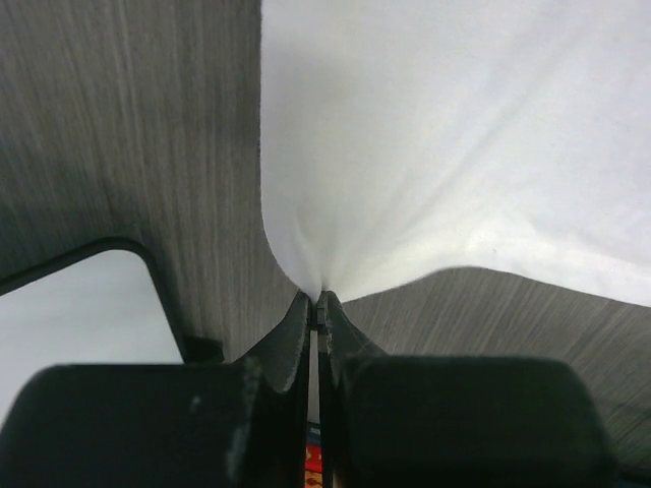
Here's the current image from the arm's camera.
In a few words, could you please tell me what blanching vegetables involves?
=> Brief boiling, then cooling in ice water
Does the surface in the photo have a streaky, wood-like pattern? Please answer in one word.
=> Yes
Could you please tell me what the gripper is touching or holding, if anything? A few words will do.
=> The edge of a cloth
distance camera point (270, 184)
Use centimeters. Roughly is fine. Just the number.
=> 20
Does the white fabric seen at (458, 133) or point (37, 321) sit farther from the camera?
=> point (37, 321)
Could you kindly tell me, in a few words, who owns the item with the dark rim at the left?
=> The photo can't show that
distance camera point (217, 205)
Use centimeters. Roughly is fine. Just the number.
=> 22
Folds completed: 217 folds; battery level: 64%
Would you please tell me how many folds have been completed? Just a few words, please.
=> 217 folds
